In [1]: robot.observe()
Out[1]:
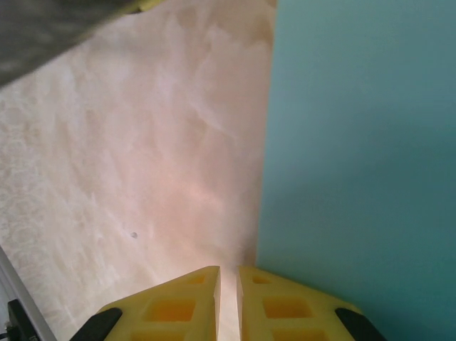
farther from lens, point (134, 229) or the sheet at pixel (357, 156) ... point (134, 229)
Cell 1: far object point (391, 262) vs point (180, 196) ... point (180, 196)
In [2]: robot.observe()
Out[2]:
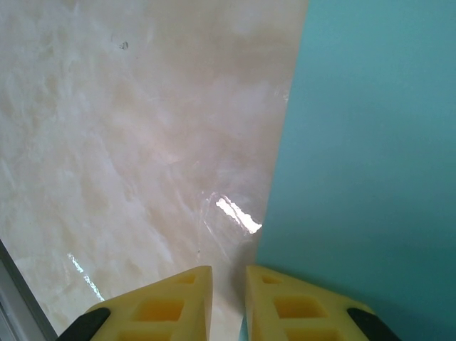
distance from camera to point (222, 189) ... 3.9 inches
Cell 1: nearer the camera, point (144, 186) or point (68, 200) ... point (144, 186)
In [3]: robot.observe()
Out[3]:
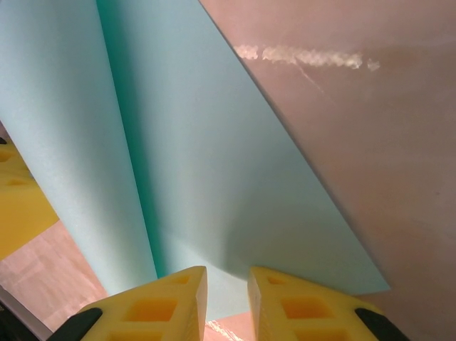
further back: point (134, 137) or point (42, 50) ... point (134, 137)
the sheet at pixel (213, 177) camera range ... 3.3 inches
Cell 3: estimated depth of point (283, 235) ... 3.1 inches
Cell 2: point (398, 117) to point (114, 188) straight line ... 4.6 inches
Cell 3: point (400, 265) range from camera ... 2.6 inches
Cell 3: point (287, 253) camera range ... 3.2 inches
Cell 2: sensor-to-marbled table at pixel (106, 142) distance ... 5.2 inches
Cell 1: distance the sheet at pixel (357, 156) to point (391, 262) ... 1.0 inches
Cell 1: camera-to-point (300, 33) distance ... 2.8 inches
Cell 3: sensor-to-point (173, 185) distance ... 3.7 inches
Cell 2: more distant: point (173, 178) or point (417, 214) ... point (173, 178)
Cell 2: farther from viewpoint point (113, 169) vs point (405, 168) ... point (113, 169)
